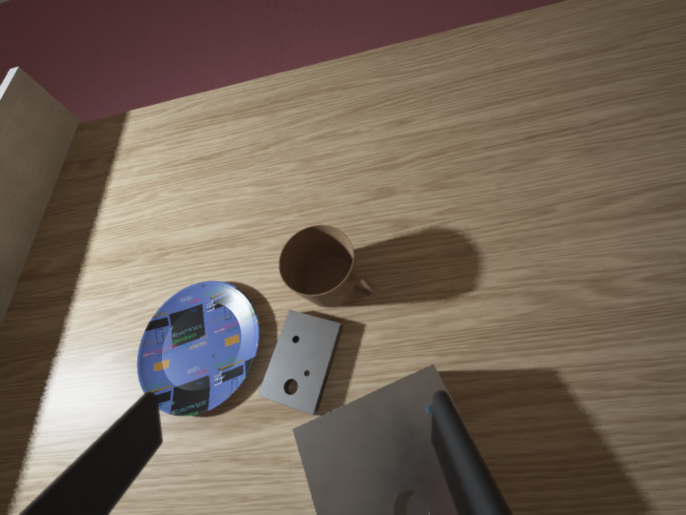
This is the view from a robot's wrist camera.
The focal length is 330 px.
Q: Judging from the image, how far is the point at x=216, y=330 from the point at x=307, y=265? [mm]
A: 157
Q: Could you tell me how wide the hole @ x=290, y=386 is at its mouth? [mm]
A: 18
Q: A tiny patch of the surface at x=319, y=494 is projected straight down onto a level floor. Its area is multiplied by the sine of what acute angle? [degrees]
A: 90
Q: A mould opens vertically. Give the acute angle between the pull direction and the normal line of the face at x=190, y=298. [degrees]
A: 18
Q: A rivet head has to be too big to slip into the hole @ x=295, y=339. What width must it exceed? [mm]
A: 10
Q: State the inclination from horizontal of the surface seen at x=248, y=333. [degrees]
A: 18
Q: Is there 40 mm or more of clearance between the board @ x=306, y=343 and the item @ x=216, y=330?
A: No.
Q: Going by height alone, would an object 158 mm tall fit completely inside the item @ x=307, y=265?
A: No.
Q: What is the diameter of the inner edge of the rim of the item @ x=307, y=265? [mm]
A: 92
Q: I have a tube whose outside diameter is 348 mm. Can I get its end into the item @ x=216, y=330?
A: No.
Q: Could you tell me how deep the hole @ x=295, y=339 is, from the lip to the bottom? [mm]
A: 16
